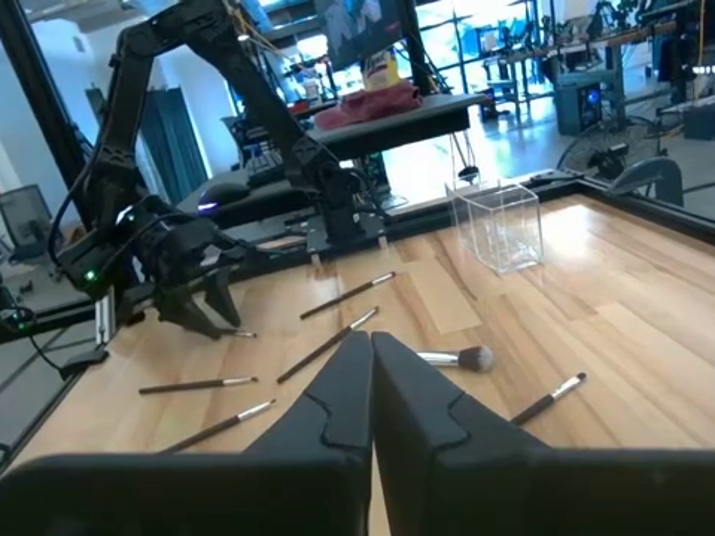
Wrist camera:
The point at [668, 66] is farther from the camera than the point at [437, 139] by 2953 millimetres.
Along the camera's viewing axis, the point at [495, 194] is 603 millimetres out.
From the lens, the point at [152, 387] is about 511 millimetres away.
